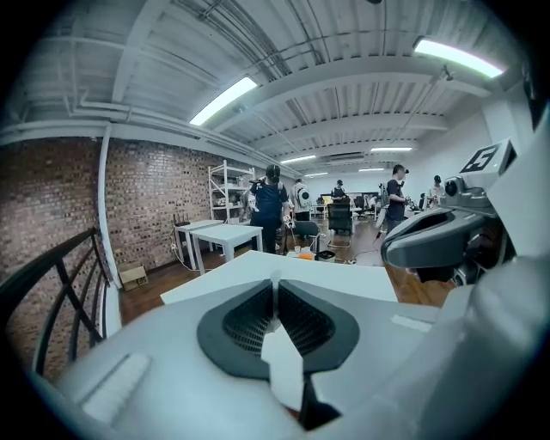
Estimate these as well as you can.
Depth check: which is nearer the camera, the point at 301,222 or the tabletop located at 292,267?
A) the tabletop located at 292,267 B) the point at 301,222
A
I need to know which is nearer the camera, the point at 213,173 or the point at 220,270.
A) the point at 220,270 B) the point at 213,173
A
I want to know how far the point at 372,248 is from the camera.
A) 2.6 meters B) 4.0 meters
A
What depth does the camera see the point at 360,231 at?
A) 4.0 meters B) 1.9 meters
A
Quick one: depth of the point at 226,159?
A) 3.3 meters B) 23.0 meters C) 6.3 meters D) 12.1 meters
A
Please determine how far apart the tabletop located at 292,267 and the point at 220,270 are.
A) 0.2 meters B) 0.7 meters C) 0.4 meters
C
